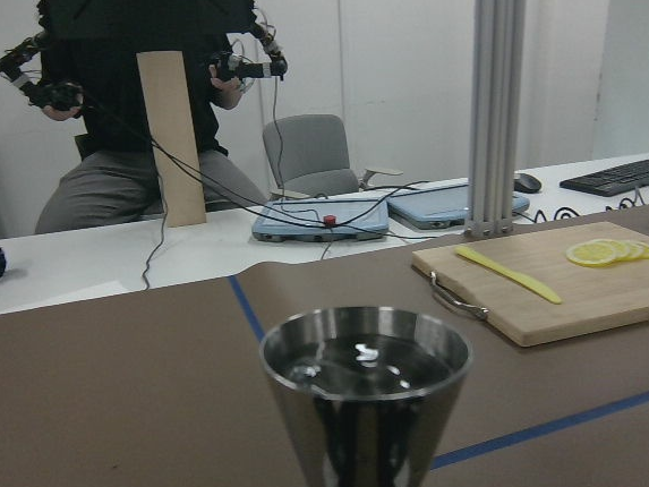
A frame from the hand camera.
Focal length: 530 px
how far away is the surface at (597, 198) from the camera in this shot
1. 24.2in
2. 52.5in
2
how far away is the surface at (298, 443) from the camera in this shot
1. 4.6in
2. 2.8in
1
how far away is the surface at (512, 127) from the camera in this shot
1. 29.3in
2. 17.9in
1
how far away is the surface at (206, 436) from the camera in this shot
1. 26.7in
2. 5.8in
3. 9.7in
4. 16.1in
4
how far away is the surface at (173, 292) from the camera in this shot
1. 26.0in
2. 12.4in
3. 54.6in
1
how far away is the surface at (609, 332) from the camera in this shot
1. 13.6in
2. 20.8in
2
